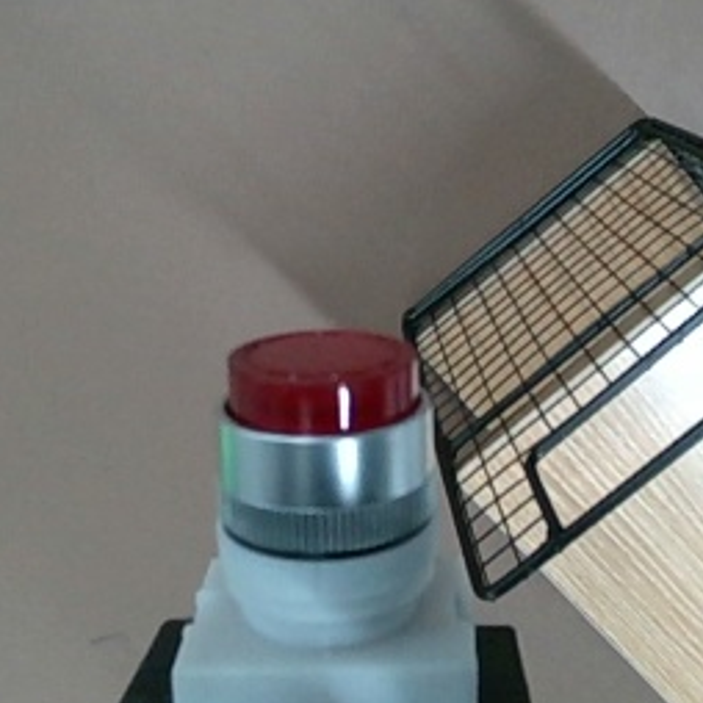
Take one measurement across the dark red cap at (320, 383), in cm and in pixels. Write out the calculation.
True size ≈ 2.4 cm
Endpoints: (228, 383), (419, 383)
Size in pixels = 419 - 228 = 191 px
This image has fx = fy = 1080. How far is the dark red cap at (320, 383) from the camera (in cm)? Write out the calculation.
Distance from the camera = focal length × true size / size in pixels = 1080 × 2.4 / 191 = 13.6 cm
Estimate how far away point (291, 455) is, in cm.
12.8
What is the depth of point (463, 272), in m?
0.528
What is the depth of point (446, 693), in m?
0.131
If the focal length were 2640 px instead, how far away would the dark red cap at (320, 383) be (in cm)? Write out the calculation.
Distance from the camera = focal length × true size / size in pixels = 2640 × 2.4 / 191 = 33.2 cm
